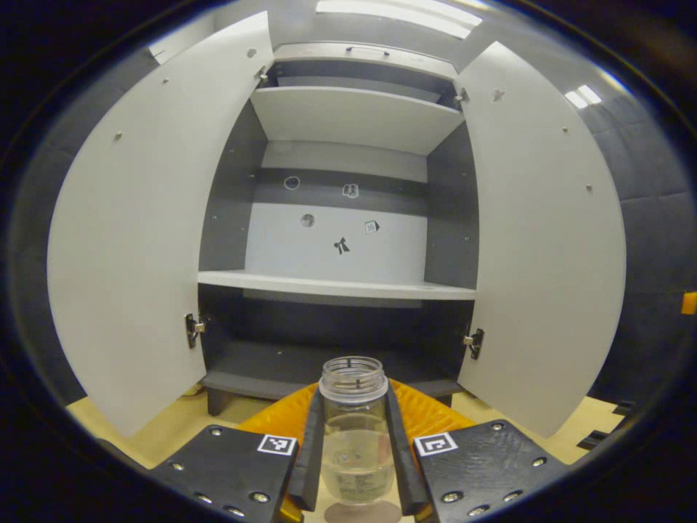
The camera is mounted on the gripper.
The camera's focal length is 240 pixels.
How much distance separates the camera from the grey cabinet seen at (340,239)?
64.2 centimeters

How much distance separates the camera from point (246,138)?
44.9 centimeters

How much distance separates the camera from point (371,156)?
65.1 centimeters

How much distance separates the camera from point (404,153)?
66.3 centimeters

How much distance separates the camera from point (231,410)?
36.2 centimeters

